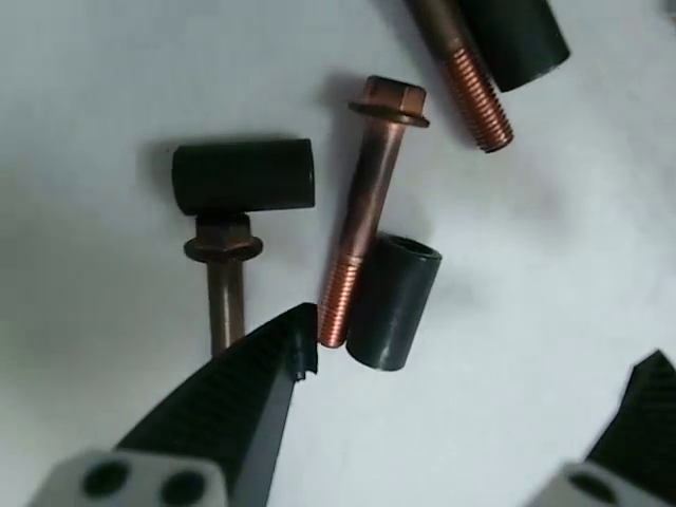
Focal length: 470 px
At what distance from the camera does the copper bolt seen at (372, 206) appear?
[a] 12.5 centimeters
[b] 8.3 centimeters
[a] 12.5 centimeters
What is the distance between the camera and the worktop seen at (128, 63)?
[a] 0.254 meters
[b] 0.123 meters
[b] 0.123 meters
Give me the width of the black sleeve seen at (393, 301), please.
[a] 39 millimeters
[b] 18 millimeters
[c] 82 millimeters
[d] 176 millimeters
[b] 18 millimeters
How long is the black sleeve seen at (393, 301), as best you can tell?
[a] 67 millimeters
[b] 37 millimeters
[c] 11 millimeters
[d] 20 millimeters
[b] 37 millimeters
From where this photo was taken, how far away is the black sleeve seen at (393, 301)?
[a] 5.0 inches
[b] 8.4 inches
[a] 5.0 inches
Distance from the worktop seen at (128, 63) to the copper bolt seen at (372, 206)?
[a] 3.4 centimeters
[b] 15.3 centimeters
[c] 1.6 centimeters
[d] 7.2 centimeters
[d] 7.2 centimeters
